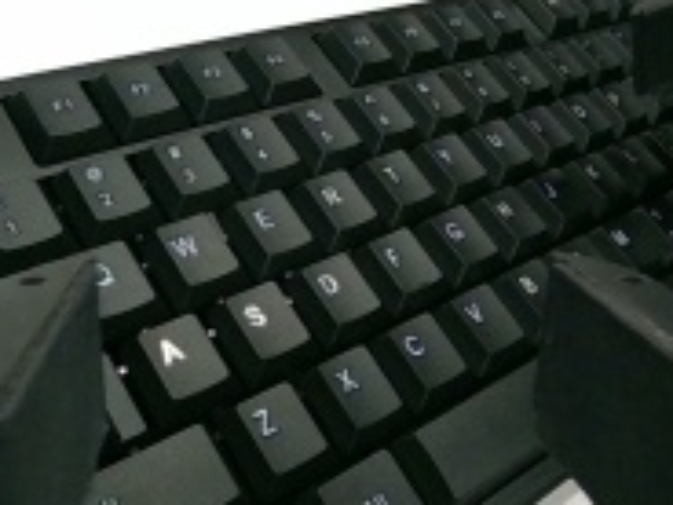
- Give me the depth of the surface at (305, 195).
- 0.175 m
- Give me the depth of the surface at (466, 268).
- 0.181 m
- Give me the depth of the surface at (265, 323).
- 0.150 m
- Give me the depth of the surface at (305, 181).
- 0.182 m
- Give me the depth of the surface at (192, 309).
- 0.150 m
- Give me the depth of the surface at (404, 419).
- 0.155 m
